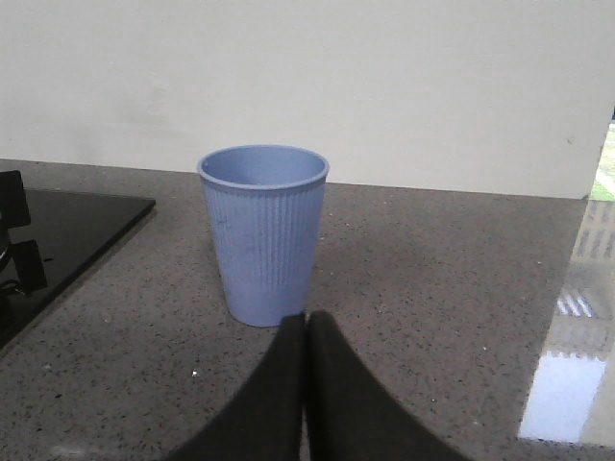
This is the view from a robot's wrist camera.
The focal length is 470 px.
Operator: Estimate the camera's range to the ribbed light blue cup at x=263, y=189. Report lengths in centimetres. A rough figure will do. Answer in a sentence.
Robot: The distance from the camera to the ribbed light blue cup at x=263, y=189 is 26 centimetres.
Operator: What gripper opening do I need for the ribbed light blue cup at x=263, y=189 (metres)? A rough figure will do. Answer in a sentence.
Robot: To grasp the ribbed light blue cup at x=263, y=189, the gripper must open about 0.06 metres.
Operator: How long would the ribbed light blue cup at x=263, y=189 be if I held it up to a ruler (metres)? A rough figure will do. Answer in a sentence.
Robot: The actual length of the ribbed light blue cup at x=263, y=189 is close to 0.12 metres.
